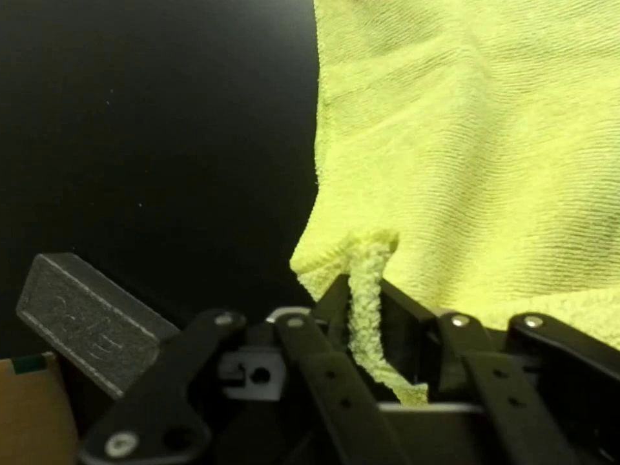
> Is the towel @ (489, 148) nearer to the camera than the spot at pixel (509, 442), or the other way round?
the spot at pixel (509, 442)
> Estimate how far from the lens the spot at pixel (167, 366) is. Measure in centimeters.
10.3 centimetres
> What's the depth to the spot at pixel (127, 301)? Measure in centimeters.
29.3 centimetres
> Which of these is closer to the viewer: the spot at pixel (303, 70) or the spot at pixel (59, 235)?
the spot at pixel (303, 70)
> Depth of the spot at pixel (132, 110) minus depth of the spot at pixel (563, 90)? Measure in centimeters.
10.3 centimetres
